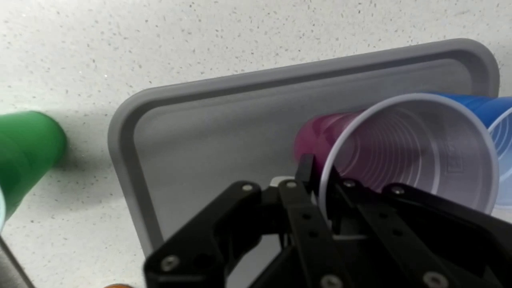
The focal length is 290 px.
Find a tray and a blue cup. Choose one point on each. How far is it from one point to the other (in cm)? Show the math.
Tray: pixel (201, 133), depth ≈ 30.7 cm
Blue cup: pixel (491, 109), depth ≈ 22.1 cm
Gap across the image ≈ 23.6 cm
Depth gap = 30.7 − 22.1 = 8.6 cm
Distance = √(gap across the image² + depth gap²) = √(23.6² + 8.6²) = 25.1 cm
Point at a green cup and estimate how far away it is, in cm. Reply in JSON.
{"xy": [33, 136], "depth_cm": 24.1}
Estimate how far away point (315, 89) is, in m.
0.308
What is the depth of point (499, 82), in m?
0.336
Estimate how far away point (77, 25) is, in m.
0.263
